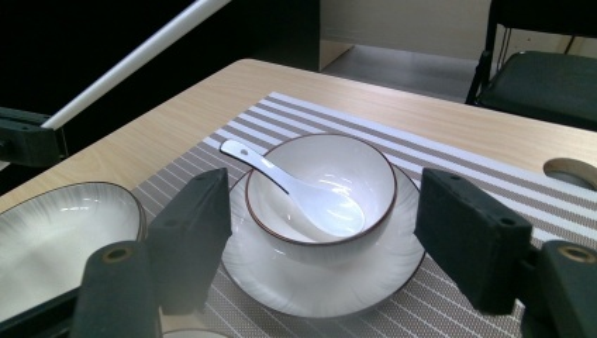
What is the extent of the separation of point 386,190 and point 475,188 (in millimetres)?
148

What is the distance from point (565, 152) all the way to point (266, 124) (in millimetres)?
348

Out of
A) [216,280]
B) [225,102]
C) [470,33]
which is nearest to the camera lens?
[216,280]

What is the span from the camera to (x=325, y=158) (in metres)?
0.278

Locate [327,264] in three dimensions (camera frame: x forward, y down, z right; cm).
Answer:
(21.0, 6.6, 2.0)

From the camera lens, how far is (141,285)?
0.052m

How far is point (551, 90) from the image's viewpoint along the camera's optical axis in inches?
30.76

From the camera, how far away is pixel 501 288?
0.223 ft

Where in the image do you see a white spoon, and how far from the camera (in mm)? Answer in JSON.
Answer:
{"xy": [296, 190], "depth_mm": 254}

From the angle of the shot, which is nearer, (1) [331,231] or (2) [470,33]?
(1) [331,231]

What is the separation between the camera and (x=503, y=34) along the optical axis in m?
1.207

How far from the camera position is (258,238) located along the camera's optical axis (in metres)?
0.280

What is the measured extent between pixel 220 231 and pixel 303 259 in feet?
0.433

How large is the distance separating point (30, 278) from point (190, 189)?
1.012 feet

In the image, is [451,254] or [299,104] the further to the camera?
[299,104]

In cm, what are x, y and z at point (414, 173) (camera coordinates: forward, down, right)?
(32.6, 0.7, 12.5)

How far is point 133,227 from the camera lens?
0.286 meters

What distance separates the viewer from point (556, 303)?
0.171 feet
